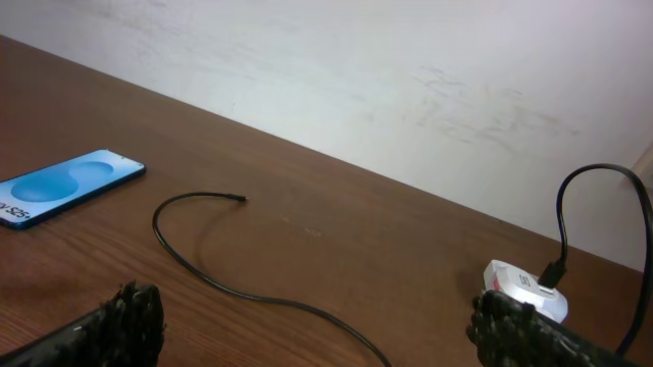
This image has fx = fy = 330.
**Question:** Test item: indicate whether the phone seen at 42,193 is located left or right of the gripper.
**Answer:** left

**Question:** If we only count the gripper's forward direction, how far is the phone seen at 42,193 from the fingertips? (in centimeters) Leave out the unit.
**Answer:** 23

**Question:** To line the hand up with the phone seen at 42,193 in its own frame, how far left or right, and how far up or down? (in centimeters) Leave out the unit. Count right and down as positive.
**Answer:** (-30, 8)

